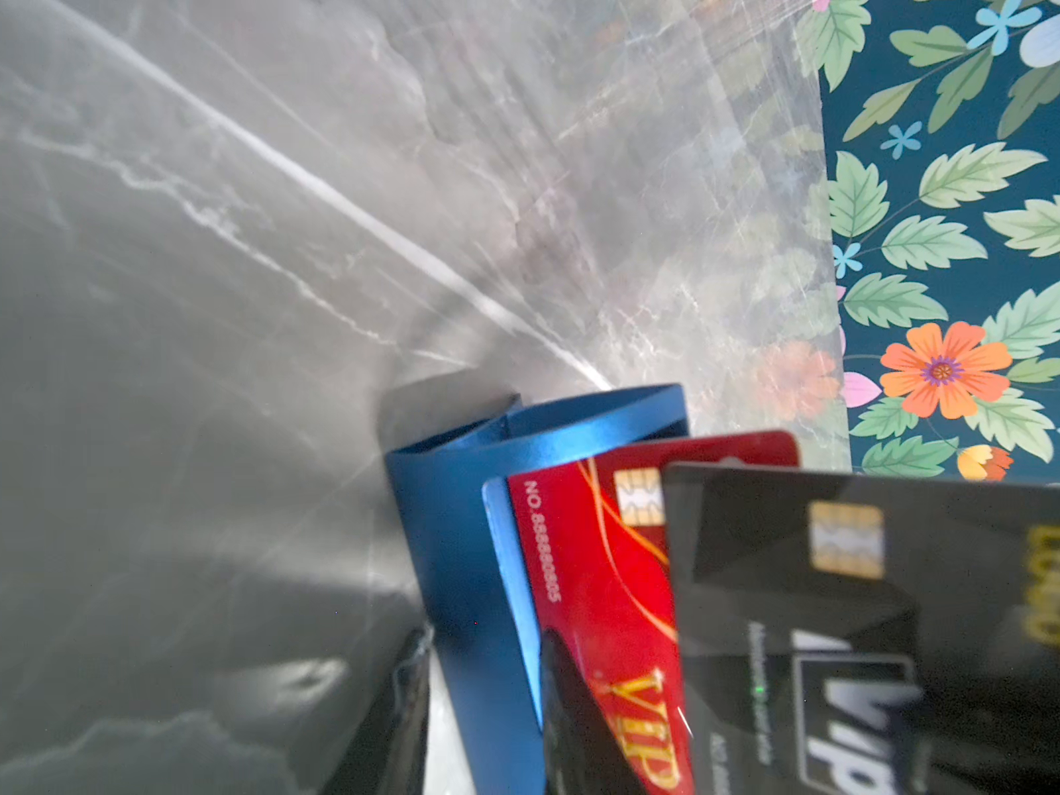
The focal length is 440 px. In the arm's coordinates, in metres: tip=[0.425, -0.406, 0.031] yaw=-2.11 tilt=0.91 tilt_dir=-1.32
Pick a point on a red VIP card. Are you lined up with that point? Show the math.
Red VIP card: pixel (587, 506)
Spot straight below the gripper: (492, 649)
Error right in the image ≈ 0.003 m
Error up in the image ≈ 0.030 m
Image right, in the arm's axes = (cos(yaw), sin(yaw)) = (cos(-2.11), sin(-2.11)) = (-0.513, -0.858)
Image up, in the arm's axes = (-sin(yaw), cos(yaw)) = (0.858, -0.513)
Move = error right × image right + error up × image up = 0.003 × (-0.513, -0.858) + 0.030 × (0.858, -0.513) = (0.024, -0.018) m
Target = tip + move = (0.425, -0.406) + (0.024, -0.018) = (0.449, -0.424) m
Distance to move = √(0.024² + (-0.018)²) = 0.030 m
Lined up (within 0.02 m)? 0.030 ≥ 0.02, so no
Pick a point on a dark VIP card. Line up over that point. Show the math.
Dark VIP card: pixel (888, 611)
Spot straight below the gripper: (492, 649)
Error right in the image ≈ 0.019 m
Error up in the image ≈ 0.017 m
Image right, in the arm's axes = (cos(yaw), sin(yaw)) = (cos(-2.11), sin(-2.11)) = (-0.513, -0.858)
Image up, in the arm's axes = (-sin(yaw), cos(yaw)) = (0.858, -0.513)
Move = error right × image right + error up × image up = 0.019 × (-0.513, -0.858) + 0.017 × (0.858, -0.513) = (0.005, -0.025) m
Target = tip + move = (0.425, -0.406) + (0.005, -0.025) = (0.430, -0.431) m
Distance to move = √(0.005² + (-0.025)²) = 0.025 m
Lined up before moving (within 0.02 m)? 0.025 ≥ 0.02, so no
